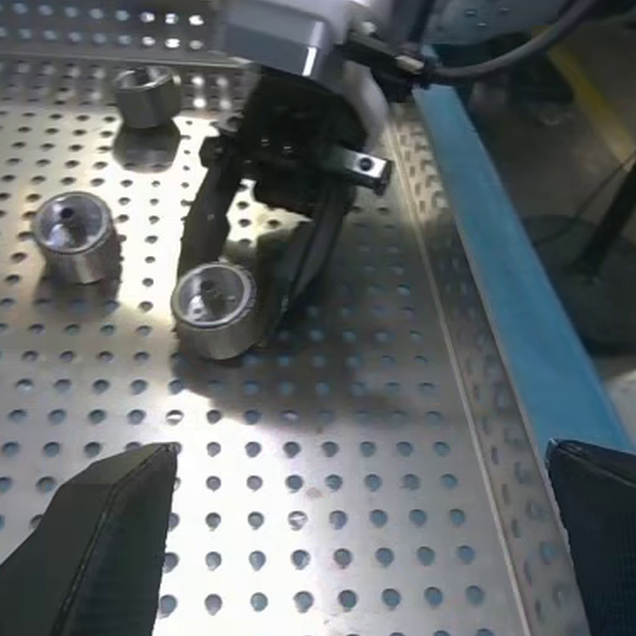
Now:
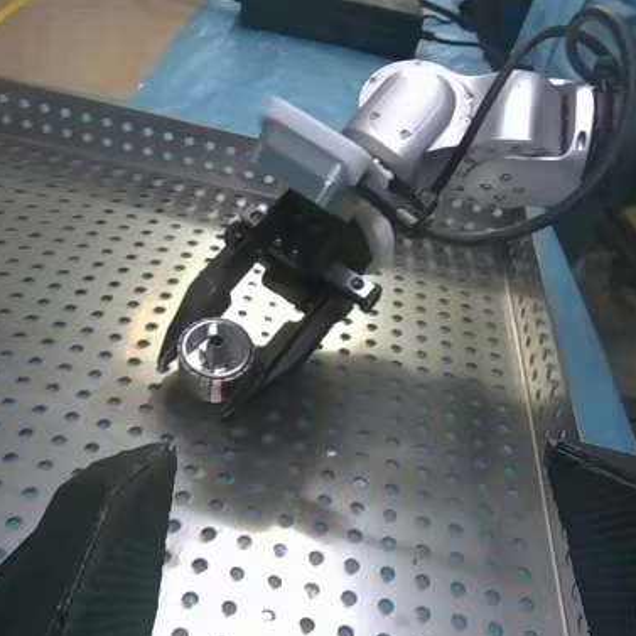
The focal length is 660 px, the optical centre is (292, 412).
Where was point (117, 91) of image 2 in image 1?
out of view
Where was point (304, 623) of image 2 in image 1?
[211, 517]
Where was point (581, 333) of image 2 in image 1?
[465, 152]
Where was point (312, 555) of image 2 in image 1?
[210, 446]
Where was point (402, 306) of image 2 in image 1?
hidden
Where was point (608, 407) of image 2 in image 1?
[501, 226]
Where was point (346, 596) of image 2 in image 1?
[251, 479]
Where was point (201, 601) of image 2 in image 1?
hidden
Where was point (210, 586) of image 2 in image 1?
hidden
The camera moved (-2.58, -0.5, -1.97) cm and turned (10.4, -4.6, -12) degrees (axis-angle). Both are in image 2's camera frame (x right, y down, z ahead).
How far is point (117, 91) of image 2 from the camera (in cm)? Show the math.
Match in image 1: out of view, so can't triangulate
Estimated depth ≈ 55.0 cm
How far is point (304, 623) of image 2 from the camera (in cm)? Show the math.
Match in image 1: (211, 517)
Lens distortion: small
With the camera's turn undone = (211, 517) rotated by (-10.4, 4.6, 12) degrees = (228, 628)
Disparity in x = 228 - 304 = -76 px
Pixels from centre = 228 - 292 = -64 px
Depth = (focal length × move right - pixels from centre × move ahead) / disparity = (660 × (-2.58) - (-64) × (-1.97)) / (-76) = (-1702.8 - 126.08) / (-76) = -1828.88 / (-76) = 24.1 cm
